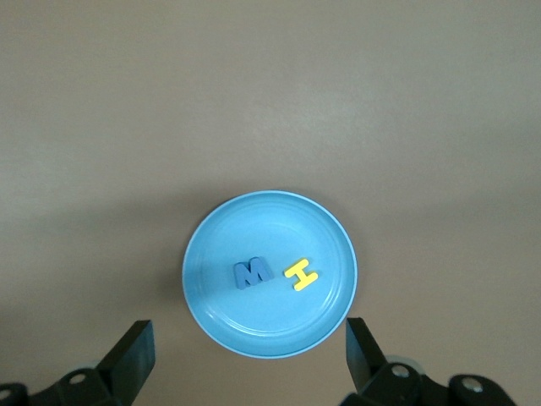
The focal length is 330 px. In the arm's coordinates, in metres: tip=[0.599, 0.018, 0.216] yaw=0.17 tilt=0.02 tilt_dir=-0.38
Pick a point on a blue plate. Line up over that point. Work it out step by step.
Blue plate: at (267, 319)
Where the gripper would land: (257, 232)
Offset right in the picture ~ 0.010 m
Offset up in the picture ~ -0.107 m
Picture right, in the arm's axes = (cos(yaw), sin(yaw)) = (cos(0.17), sin(0.17)) = (0.986, 0.169)
Picture up, in the arm's axes = (-sin(yaw), cos(yaw)) = (-0.169, 0.986)
Move = offset right * picture right + offset up * picture up = 0.010 * (0.986, 0.169) + (-0.107) * (-0.169, 0.986) = (0.028, -0.104) m
Goal = tip + move = (0.599, 0.018) + (0.028, -0.104) = (0.627, -0.086) m
Distance to move = sqrt(0.028**2 + (-0.104)**2) = 0.108 m
Already lined up (within 0.02 m)? 0.108 >= 0.02, so no
